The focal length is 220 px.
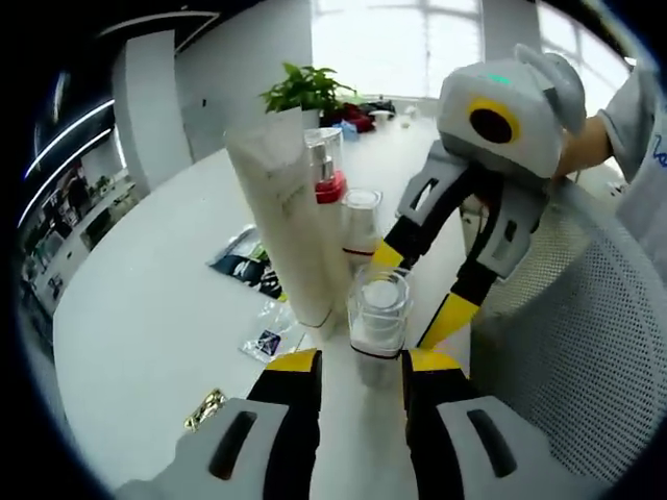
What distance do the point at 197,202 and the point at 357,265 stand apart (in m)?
0.518

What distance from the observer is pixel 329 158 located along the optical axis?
0.143 m

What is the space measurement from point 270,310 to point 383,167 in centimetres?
43.9

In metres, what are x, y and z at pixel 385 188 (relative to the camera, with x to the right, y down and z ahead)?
(0.059, -0.137, 0.424)

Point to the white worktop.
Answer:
(157, 313)

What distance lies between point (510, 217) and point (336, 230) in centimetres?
11.9

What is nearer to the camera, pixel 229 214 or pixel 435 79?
pixel 229 214

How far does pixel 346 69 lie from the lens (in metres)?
1.625

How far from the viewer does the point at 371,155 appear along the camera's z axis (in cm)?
59.6

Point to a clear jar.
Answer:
(378, 309)

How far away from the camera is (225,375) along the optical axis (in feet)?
0.541

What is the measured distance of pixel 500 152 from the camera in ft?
0.291

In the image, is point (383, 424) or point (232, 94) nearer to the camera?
point (383, 424)

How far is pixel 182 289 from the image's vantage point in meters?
0.245

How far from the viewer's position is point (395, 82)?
1.655m

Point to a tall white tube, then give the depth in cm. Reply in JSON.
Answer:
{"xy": [280, 219], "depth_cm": 10.3}

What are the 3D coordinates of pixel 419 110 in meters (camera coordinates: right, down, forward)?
(0.494, -1.128, 1.386)

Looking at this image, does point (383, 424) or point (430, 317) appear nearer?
point (383, 424)

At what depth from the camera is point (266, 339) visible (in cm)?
19.7

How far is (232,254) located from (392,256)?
0.832 ft
